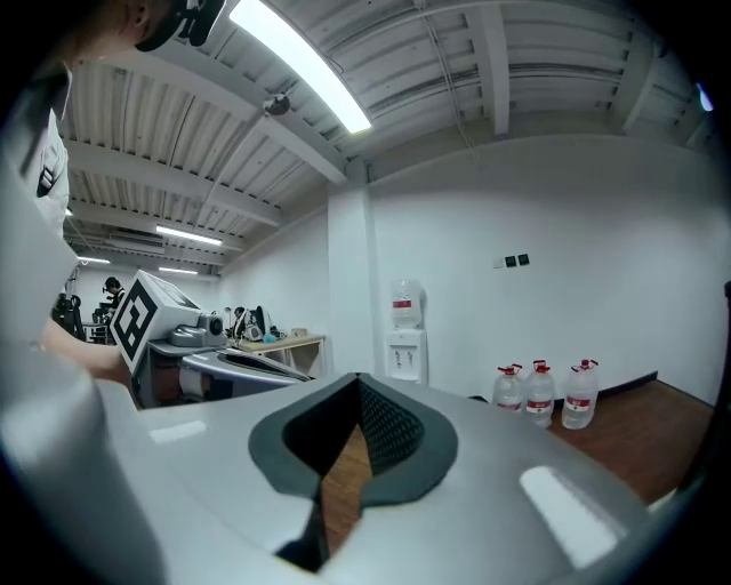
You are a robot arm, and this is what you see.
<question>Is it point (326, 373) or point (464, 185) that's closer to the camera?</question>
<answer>point (464, 185)</answer>
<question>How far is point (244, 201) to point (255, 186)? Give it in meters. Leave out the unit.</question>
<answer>0.31</answer>
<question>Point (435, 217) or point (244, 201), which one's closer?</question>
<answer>point (435, 217)</answer>
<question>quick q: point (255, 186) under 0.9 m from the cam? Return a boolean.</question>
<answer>False</answer>
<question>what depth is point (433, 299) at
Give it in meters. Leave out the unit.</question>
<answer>1.58</answer>
